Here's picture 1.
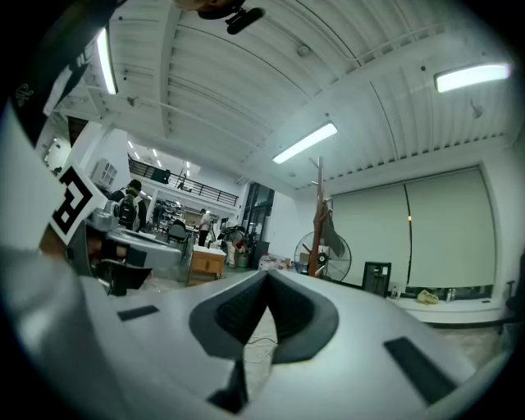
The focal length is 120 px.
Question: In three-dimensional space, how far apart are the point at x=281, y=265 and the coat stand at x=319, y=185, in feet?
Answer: ~9 feet.

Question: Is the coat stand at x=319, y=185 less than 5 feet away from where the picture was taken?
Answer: Yes.

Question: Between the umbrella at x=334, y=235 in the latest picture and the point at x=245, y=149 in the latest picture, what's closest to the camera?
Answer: The umbrella at x=334, y=235 in the latest picture.

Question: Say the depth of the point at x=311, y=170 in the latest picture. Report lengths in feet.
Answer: ~9 feet.

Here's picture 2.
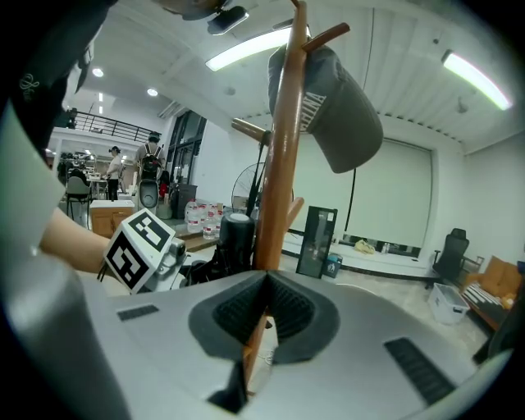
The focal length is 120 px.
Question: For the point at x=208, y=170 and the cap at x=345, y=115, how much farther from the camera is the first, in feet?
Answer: ~11 feet.

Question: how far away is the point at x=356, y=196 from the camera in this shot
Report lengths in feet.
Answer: ~7 feet.

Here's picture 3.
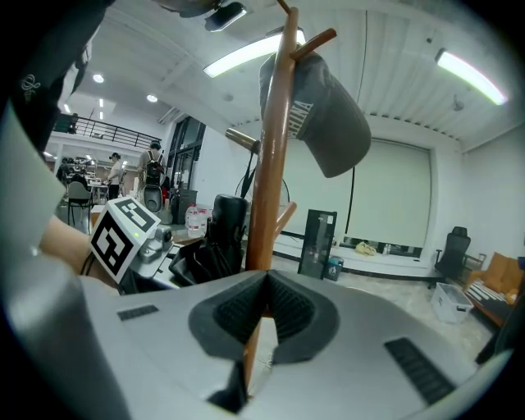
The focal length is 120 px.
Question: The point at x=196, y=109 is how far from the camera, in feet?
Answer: ~6 feet.

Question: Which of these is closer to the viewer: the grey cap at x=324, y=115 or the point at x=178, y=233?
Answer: The grey cap at x=324, y=115.

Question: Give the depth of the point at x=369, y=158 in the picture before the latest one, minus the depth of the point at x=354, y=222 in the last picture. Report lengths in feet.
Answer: -6 feet.

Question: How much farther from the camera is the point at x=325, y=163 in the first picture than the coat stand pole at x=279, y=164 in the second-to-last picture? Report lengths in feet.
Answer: 8 feet.

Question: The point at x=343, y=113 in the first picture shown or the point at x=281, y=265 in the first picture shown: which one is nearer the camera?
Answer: The point at x=343, y=113 in the first picture shown.

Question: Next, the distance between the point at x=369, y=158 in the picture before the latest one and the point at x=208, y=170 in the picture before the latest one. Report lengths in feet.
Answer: ~13 feet.

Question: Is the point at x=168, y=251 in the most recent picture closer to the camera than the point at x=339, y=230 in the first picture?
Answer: Yes.

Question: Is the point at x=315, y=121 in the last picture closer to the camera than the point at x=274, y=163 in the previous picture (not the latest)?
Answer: No.

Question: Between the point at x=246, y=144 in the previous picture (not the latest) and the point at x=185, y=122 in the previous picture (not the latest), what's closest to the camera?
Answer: The point at x=246, y=144 in the previous picture (not the latest).

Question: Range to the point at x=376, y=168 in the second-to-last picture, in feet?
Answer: ~6 feet.

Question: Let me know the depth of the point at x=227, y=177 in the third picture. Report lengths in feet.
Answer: ~10 feet.

